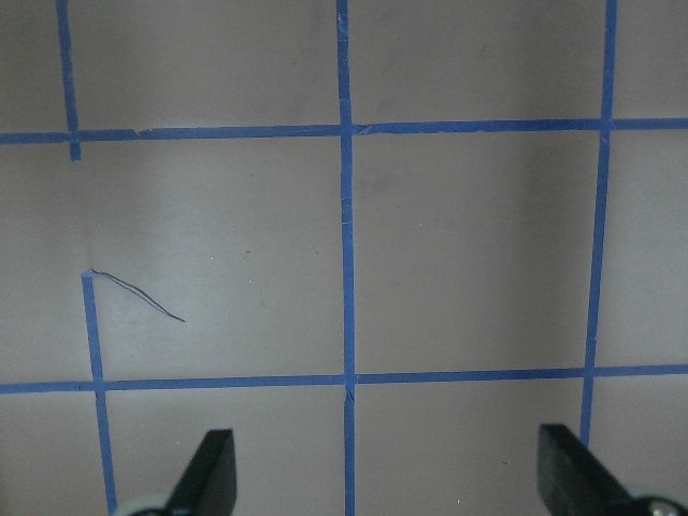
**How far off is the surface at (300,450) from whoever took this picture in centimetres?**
50.8

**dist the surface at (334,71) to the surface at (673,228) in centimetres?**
35.2

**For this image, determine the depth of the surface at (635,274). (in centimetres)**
48.3

